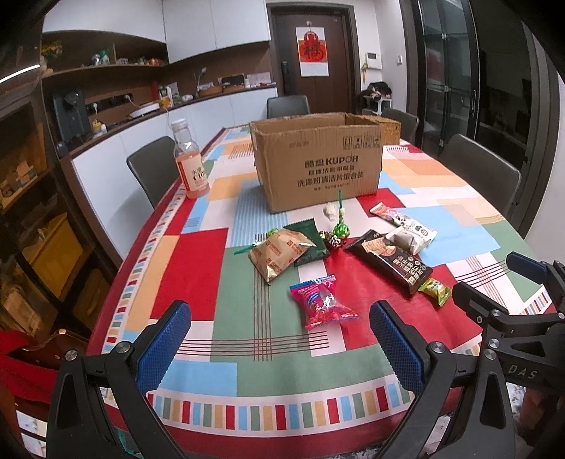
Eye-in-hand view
Which is at a greater distance from the camera, point <388, 333> or point <177, 203>?
Point <177, 203>.

From the camera, how far is point <211, 285>?
Approx. 29.0 cm.

How much more distant from the viewpoint is point <142, 78> than point <247, 397>?
Approx. 123.3 cm.

Find the distance between point <268, 297> and the camera.
Approx. 26.7 cm.

Along the viewing direction, how far away is point <285, 303>?
Approx. 25.8 cm.

